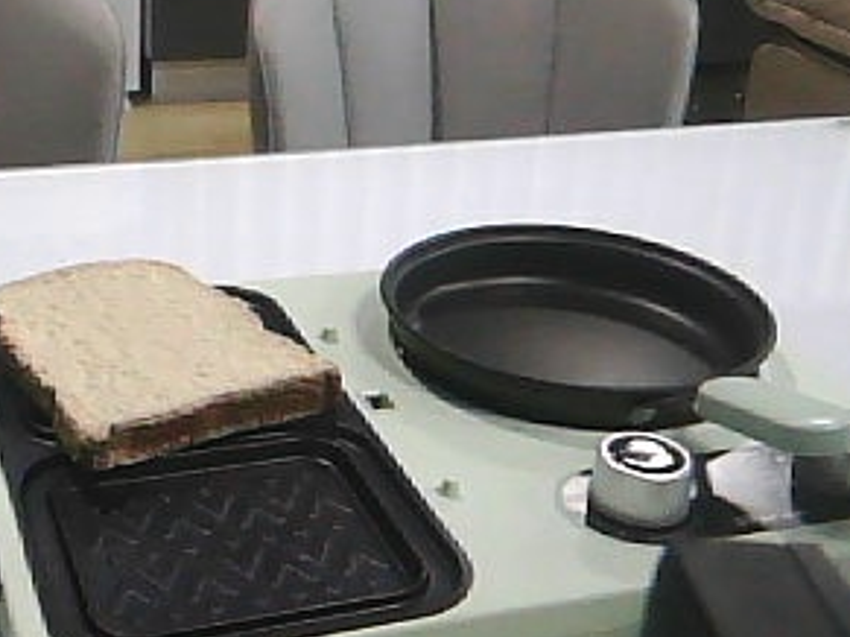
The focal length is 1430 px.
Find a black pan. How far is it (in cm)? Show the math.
Location: (573, 328)
Edges: (389, 325), (775, 325)
Size in the image = 775 − 389 = 386 px
Real size ≈ 16.7 cm
Distance from the camera = focal length × real size / size in the image = 1430 × 16.7 / 386 = 61.9 cm
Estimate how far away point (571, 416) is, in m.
0.542
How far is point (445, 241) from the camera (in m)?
0.664
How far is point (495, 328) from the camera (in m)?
0.633
